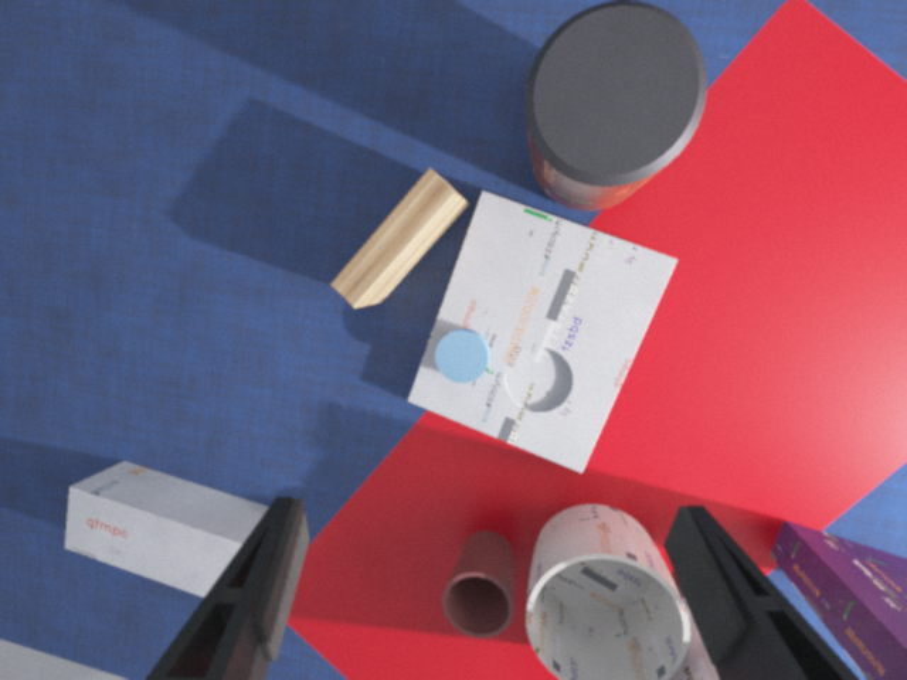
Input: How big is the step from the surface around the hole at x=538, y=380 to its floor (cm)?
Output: 0.5
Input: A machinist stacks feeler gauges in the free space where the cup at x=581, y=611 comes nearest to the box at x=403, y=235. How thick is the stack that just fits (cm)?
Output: 19.1
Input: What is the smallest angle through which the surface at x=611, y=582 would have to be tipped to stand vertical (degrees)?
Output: 90
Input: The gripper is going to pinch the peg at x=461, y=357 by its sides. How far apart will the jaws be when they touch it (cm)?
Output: 3.4
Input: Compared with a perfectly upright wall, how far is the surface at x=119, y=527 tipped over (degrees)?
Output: 90
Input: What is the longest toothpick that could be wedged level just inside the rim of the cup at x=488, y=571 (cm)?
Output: 3.9
